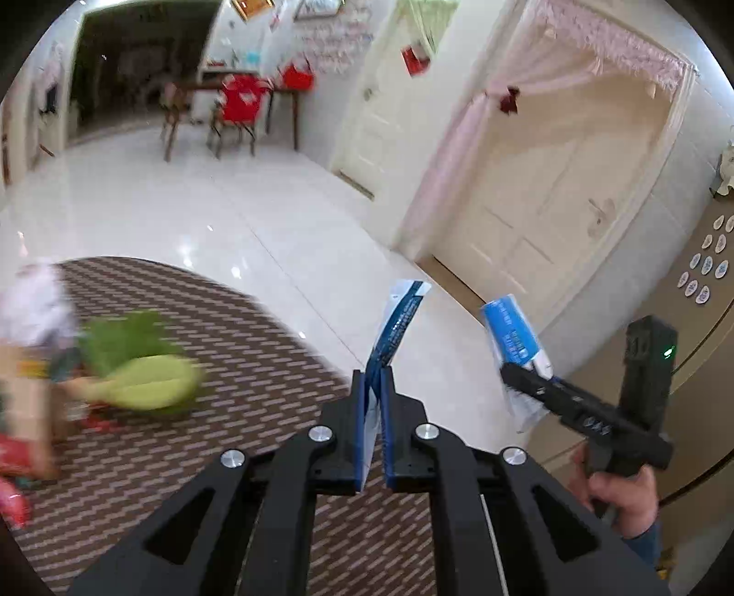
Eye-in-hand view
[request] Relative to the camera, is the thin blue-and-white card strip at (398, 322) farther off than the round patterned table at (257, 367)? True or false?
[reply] False.
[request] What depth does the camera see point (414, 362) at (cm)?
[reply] 123.7 cm.
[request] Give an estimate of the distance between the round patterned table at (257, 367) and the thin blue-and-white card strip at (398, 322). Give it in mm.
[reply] 126 mm.
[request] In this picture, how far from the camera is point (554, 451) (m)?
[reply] 0.835 m.
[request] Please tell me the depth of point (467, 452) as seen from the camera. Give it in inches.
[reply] 2.6 in.
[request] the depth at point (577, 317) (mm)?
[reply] 1235 mm.
